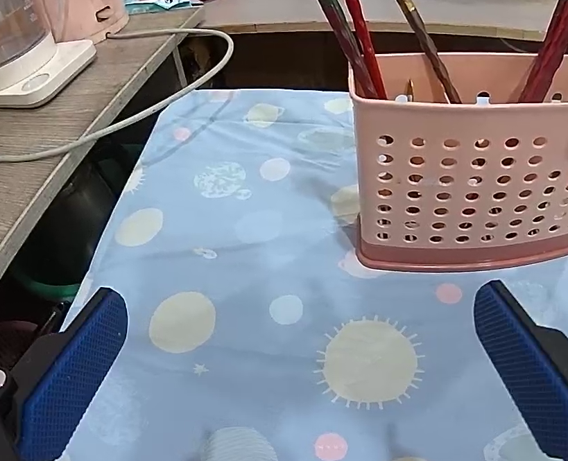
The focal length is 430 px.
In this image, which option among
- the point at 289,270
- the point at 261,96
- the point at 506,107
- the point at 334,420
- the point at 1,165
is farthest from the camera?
the point at 261,96

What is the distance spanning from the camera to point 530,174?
0.776 ft

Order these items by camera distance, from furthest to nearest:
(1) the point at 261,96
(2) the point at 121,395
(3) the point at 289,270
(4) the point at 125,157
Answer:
(4) the point at 125,157, (1) the point at 261,96, (3) the point at 289,270, (2) the point at 121,395

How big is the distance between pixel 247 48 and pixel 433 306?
1.975ft

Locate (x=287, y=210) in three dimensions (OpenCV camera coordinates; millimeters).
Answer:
(3, -18, 373)

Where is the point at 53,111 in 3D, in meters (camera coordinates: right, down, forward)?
(-0.273, -0.130, 0.436)

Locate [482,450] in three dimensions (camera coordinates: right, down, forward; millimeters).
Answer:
(118, 140, 217)

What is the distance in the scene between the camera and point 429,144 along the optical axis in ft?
0.752

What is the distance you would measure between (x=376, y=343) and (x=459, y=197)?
0.367 ft

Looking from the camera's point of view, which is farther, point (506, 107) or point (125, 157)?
point (125, 157)

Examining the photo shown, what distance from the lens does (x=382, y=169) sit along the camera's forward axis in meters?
0.253

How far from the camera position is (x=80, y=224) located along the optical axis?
572mm

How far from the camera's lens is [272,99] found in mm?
488

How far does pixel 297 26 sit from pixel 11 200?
45.6 cm

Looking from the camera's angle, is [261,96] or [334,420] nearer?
[334,420]

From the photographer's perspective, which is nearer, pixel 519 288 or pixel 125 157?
pixel 519 288

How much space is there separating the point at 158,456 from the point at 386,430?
5.72 inches

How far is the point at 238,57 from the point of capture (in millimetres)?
745

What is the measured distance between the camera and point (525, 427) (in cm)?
21.9

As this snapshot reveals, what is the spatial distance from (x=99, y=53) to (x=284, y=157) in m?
0.331

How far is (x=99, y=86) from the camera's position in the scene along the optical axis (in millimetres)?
458

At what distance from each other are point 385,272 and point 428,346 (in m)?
0.069

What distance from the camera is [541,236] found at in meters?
0.279
